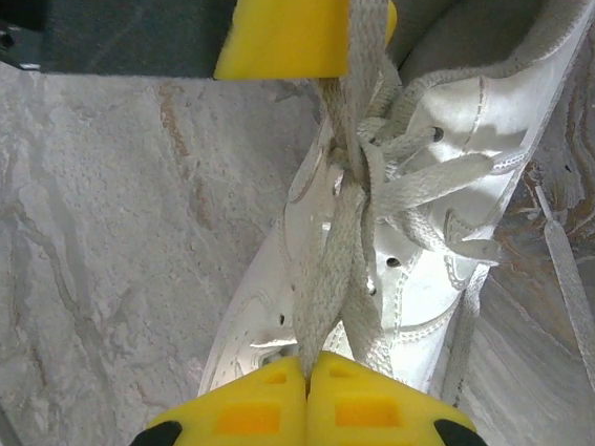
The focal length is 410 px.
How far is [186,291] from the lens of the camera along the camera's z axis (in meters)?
0.238

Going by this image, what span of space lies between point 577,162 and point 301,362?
184mm

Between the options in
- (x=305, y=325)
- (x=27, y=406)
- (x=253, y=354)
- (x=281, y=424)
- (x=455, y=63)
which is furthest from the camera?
(x=27, y=406)

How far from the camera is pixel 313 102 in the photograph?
247mm

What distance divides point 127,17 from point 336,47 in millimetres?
38

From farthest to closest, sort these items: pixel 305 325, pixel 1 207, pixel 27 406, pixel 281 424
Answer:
pixel 1 207 → pixel 27 406 → pixel 305 325 → pixel 281 424

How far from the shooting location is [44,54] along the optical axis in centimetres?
7.6

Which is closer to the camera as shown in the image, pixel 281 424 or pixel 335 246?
pixel 281 424

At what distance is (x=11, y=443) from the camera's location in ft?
0.802

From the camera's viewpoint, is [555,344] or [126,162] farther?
[126,162]

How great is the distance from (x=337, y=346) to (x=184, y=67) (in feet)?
0.283

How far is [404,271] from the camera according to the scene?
0.127m

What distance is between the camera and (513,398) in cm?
17.7

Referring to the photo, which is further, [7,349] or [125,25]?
[7,349]

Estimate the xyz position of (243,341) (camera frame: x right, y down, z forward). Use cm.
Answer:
(-2.0, 4.5, 15.5)

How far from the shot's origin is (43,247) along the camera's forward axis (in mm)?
278

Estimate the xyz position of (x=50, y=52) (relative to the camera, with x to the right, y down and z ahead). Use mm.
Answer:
(-45, -31, 74)

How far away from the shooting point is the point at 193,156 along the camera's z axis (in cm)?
26.2

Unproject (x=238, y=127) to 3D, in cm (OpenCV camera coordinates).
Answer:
(-3.7, -6.0, 25.8)

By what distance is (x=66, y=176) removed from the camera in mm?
289

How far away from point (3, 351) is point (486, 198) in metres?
0.298

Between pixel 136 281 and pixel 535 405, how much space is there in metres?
0.218

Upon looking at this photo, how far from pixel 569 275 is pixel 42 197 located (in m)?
0.325
